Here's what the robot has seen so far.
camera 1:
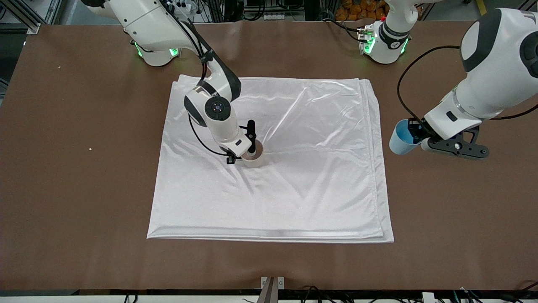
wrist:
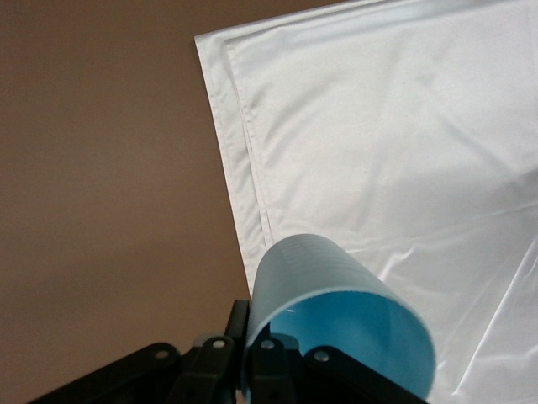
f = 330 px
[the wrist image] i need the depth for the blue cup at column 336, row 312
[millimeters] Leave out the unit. 199
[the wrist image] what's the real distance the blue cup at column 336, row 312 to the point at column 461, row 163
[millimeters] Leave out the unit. 416
